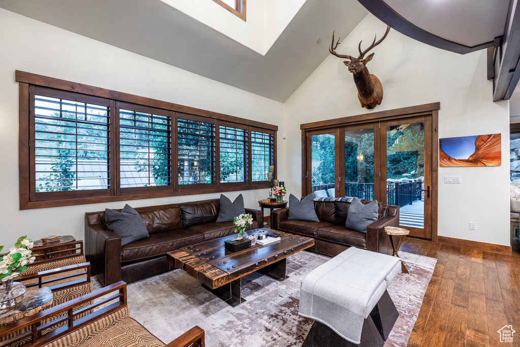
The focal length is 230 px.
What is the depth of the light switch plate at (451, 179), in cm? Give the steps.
Edges: (444, 179), (461, 179)
True size: about 29.2 cm
Apparent size = 461 - 444 = 17 px
Depth = focal length * true size / apparent size = 230 * 29.2 / 17 = 395.1 cm
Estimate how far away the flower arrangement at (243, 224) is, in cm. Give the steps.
Edges: (242, 213), (242, 234)
True size: about 24.2 cm
Apparent size = 234 - 213 = 21 px
Depth = focal length * true size / apparent size = 230 * 24.2 / 21 = 265.0 cm
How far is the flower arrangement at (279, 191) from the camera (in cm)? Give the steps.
Edges: (270, 191), (286, 191)
True size: about 32.7 cm
Apparent size = 286 - 270 = 16 px
Depth = focal length * true size / apparent size = 230 * 32.7 / 16 = 470.1 cm
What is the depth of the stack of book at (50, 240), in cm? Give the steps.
Edges: (41, 239), (60, 236)
True size: about 21.7 cm
Apparent size = sqrt((60 - 41)^2 + (239 - 236)^2) = 19 px
Depth = focal length * true size / apparent size = 230 * 21.7 / 19 = 262.7 cm
